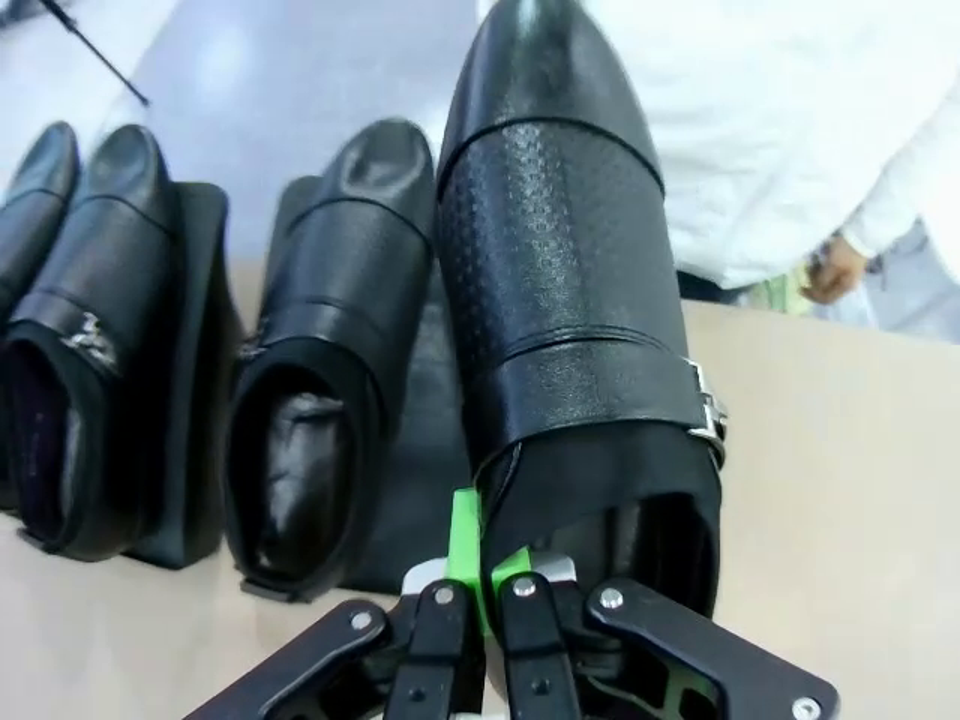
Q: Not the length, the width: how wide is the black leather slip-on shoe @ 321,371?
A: Approximately 7.6 centimetres.
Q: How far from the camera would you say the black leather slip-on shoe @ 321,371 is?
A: Roughly 21.9 centimetres.
